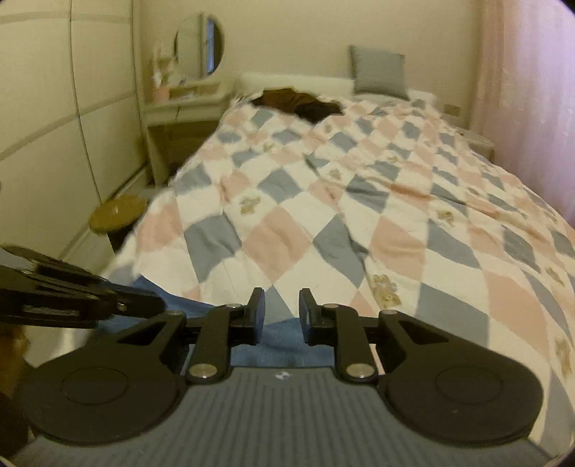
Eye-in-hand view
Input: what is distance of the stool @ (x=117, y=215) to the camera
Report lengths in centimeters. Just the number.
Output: 89.2
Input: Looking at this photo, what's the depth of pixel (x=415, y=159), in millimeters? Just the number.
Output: 906
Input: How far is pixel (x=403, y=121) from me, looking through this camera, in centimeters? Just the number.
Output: 123.1
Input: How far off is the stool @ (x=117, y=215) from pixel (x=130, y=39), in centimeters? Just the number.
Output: 153.4
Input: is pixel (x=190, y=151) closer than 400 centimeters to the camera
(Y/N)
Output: Y
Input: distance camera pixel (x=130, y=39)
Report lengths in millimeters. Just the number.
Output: 1358
